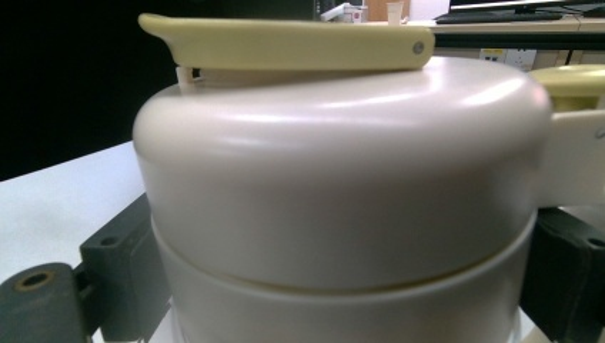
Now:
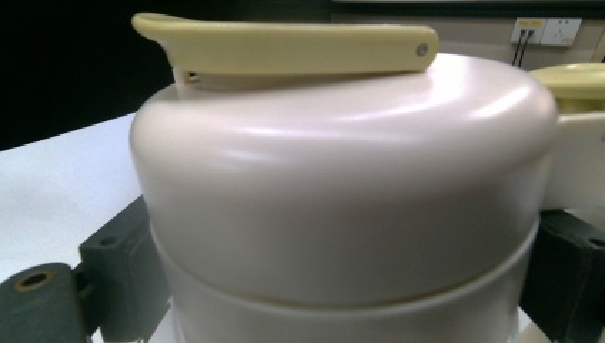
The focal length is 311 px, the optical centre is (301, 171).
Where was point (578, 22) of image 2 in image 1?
[534, 51]
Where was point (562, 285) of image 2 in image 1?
on the gripper
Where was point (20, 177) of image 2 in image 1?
[27, 203]
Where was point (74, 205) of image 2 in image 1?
[79, 225]
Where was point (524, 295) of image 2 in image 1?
on the gripper
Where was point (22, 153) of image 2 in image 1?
[25, 181]
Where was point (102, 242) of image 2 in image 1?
on the gripper
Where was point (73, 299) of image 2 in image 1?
on the gripper
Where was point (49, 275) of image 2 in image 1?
on the gripper
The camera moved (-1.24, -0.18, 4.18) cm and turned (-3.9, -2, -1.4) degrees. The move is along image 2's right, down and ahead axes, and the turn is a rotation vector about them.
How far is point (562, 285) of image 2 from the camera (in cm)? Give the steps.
Same point in image 1: it moves with the camera, so can't triangulate
Depth by eye ≈ 6.5 cm
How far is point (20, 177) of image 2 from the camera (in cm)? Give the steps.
Same point in image 1: (27, 203)
Lens distortion: small
With the camera's turn undone = (27, 203) rotated by (3.9, 2, 1.4) degrees = (46, 175)
Disparity in x = 46 - 20 = 26 px
Pixels from centre = 46 - 301 = -255 px
Depth = (focal length × move right - pixels from centre × move ahead) / disparity = (311 × (-1.24) - (-255) × 4.18) / 26 = (-385.64 - (-1065.9)) / 26 = 680.26 / 26 = 26.2 cm
